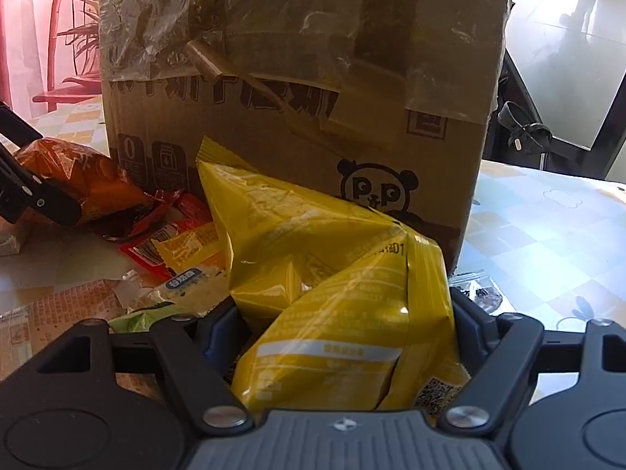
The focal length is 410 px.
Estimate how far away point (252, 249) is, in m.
0.120
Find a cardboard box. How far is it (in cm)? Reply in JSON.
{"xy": [351, 0], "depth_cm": 19.4}
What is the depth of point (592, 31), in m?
1.028
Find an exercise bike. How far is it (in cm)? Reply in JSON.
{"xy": [520, 140], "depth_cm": 82.0}
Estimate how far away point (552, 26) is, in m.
1.176
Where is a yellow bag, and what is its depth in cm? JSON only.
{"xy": [342, 292], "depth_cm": 9.8}
